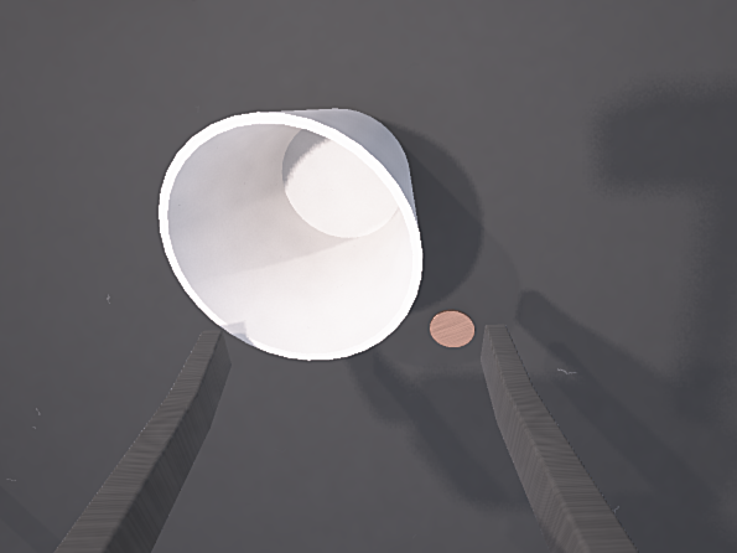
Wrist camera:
The camera is separated from the coin @ (452, 327) by twenty-five centimetres.
The distance from the camera to the cup @ (295, 230) comes out to twenty-three centimetres.
A straight line from the cup @ (295, 230) to the coin @ (452, 327) would be ten centimetres long.
Along the camera's viewing axis, the spot at pixel (434, 267) is twenty-four centimetres out.
From the lens, the spot at pixel (143, 371) is about thirty-two centimetres away.
